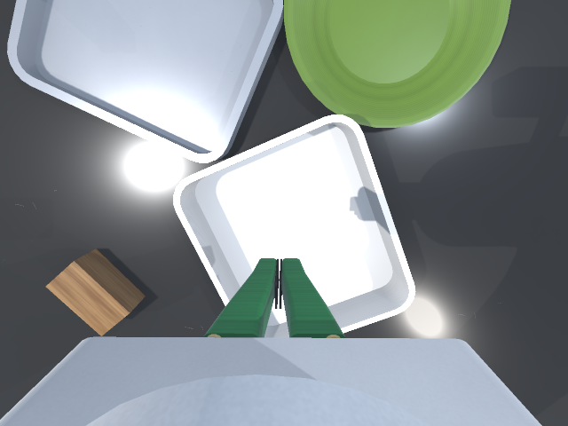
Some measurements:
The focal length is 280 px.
The plate located at (392, 53) is how far from the camera? Use cm.
=> 23.5 cm
How far back from the lens is the block located at (96, 291)? Use cm.
=> 26.2 cm
how far between the block located at (96, 291) and the tray located at (303, 218)
Use cm.
=> 20.6 cm
How far into the scene is the tray located at (303, 218), counting from the camera? Use cm.
=> 27.1 cm
what depth is pixel (524, 90) at
Use cm.
=> 24.4 cm
How far is pixel (262, 116) from me, looking through this camera? Use cm.
=> 25.2 cm
What is the depth value of pixel (281, 145)? Use cm.
=> 25.5 cm
